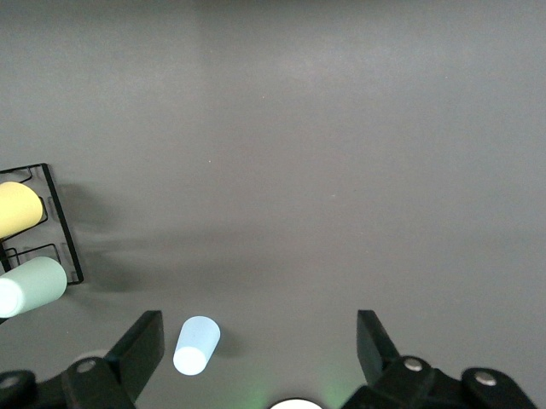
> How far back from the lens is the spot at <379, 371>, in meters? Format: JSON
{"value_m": 0.115}
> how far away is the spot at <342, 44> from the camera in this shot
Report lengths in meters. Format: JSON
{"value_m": 0.515}
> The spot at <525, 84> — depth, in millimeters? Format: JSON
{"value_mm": 527}
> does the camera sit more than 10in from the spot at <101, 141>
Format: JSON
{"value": true}
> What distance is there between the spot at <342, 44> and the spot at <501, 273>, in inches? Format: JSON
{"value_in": 19.8}
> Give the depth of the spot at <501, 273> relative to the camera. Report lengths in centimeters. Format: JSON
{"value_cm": 60.9}
